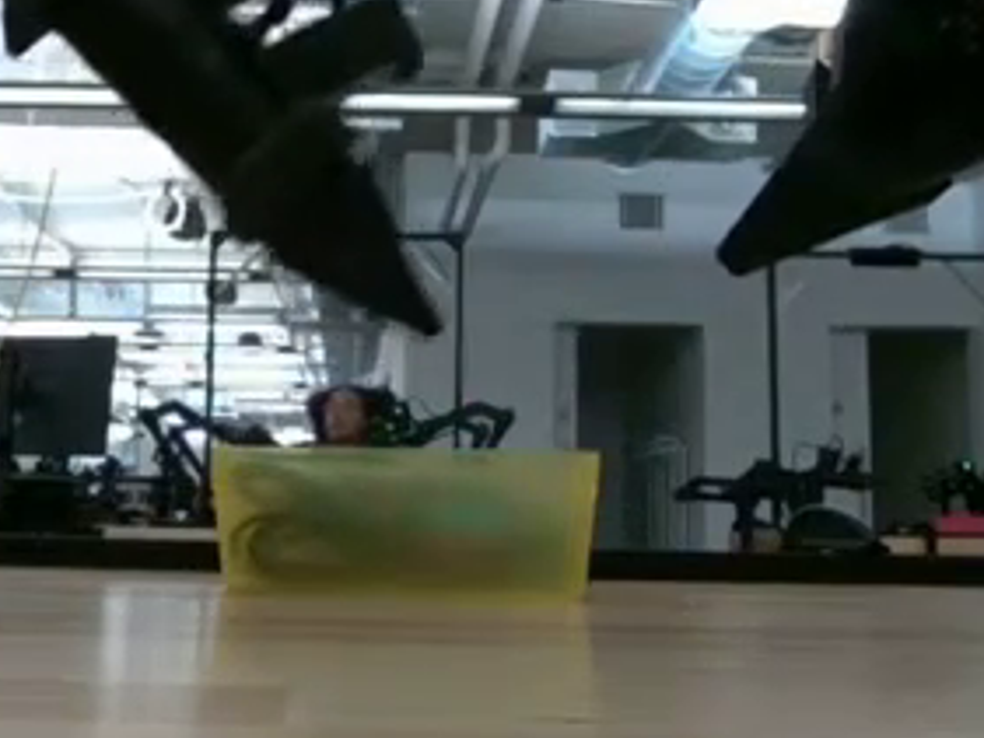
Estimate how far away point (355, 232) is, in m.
0.459
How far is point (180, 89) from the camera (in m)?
0.456
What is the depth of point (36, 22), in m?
0.462
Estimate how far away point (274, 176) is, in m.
0.396
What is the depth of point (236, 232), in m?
0.399
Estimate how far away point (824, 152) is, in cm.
33.6
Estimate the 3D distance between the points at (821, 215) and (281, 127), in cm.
17.6
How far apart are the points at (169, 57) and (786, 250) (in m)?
0.244
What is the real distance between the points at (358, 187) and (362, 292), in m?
0.043
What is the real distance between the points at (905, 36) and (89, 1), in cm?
29.6
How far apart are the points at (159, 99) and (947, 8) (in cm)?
28.1
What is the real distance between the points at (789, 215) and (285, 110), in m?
0.169
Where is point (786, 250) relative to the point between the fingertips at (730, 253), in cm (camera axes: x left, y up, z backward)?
-2.0, 0.2, -0.6
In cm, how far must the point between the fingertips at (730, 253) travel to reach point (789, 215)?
2.5
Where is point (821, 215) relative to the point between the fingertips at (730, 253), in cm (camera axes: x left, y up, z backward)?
-1.9, 0.8, 2.5
